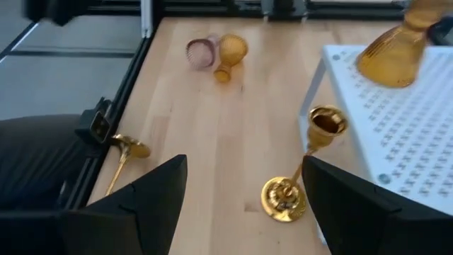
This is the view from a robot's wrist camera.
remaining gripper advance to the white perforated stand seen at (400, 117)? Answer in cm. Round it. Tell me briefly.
13 cm from the fingertips.
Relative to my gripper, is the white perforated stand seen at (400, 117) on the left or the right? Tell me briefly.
Right, no doubt.
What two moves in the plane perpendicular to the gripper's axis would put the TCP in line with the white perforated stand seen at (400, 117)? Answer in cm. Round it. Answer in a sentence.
Shift 17 cm to the right and 2 cm down.
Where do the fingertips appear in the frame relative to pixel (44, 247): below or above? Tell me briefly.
In the frame, the fingertips are above pixel (44, 247).
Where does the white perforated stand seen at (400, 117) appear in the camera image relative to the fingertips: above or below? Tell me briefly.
The white perforated stand seen at (400, 117) appears above the fingertips in the camera image.
